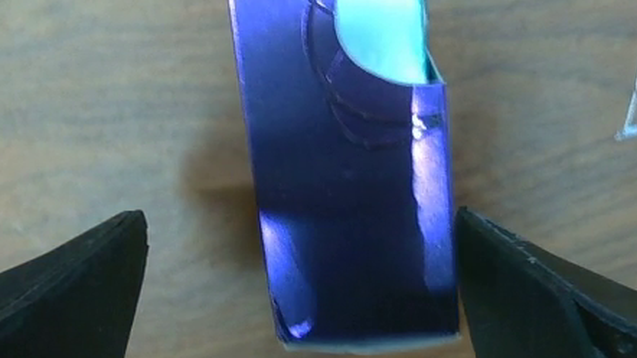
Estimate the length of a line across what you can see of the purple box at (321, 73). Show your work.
Actual size ~ 3.9 cm
Endpoints: (240, 81), (432, 63)
Size in the image = sqrt((432 - 240)**2 + (81 - 63)**2) = 193 px
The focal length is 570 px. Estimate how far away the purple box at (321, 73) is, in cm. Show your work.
Distance = focal length * actual size / size in the image = 570 * 3.9 / 193 = 11.5 cm
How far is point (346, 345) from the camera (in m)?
0.127
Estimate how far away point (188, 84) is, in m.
0.161
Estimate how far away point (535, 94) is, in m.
0.151
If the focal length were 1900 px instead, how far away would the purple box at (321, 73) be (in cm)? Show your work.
Distance = focal length * actual size / size in the image = 1900 * 3.9 / 193 = 38.4 cm
